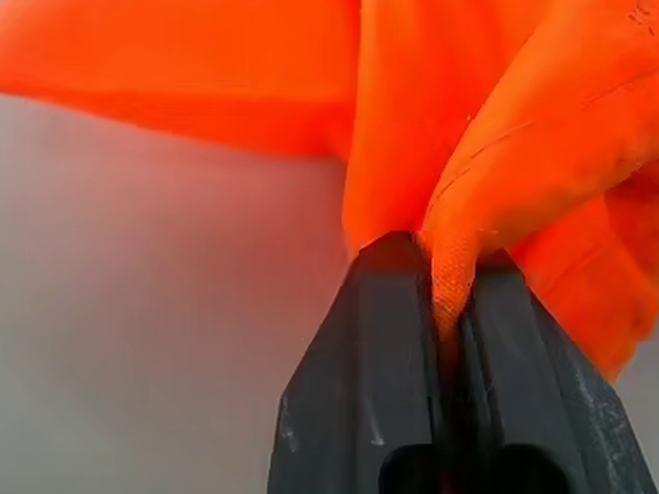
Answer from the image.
The depth of the surface at [391, 245] is 8.2cm.
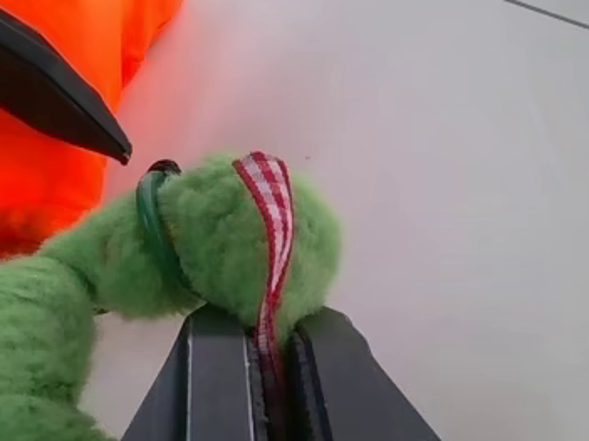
The depth of the surface at [88, 342] is 9.5cm.
